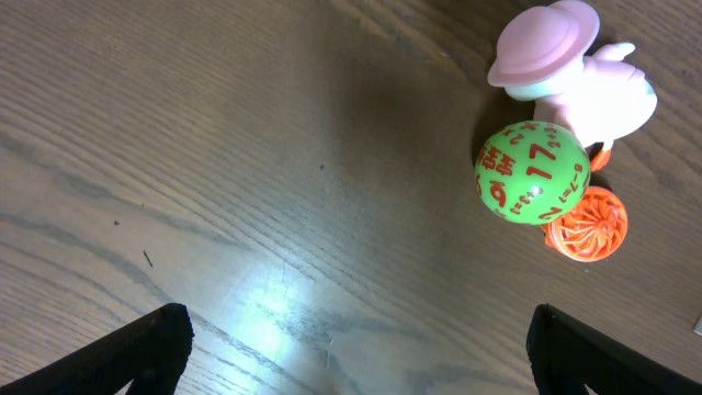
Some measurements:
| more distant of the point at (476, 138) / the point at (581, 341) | The point at (476, 138) |
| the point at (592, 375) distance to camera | 2.9 inches |
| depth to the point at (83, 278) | 10.3 inches |
